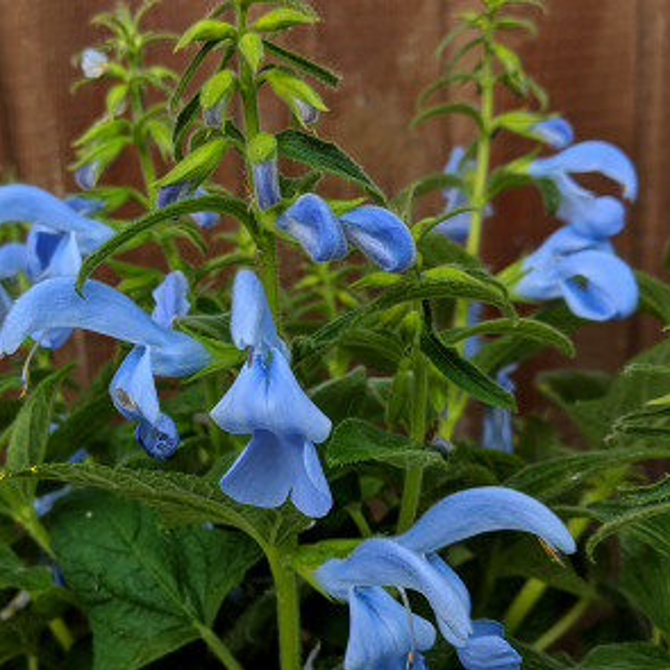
the blue petal at (98, 321) maximum length - 3.8 cm
